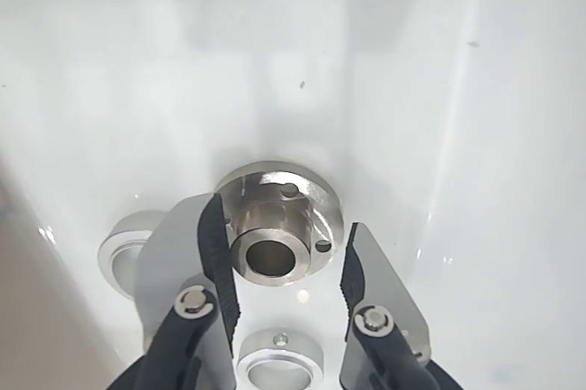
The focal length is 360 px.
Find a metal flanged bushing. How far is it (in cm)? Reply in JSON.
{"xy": [284, 213], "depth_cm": 12.7}
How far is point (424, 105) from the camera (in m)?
0.118
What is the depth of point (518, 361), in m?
0.207
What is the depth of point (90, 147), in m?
0.134
